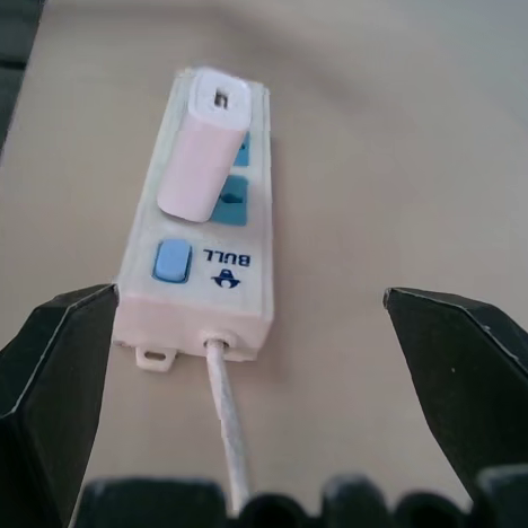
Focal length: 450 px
> How wide is the switch, so I know how far to open the claw?
I'd estimate 0.5in.
> Depth estimate for the switch, please.
It's about 6.5in away.
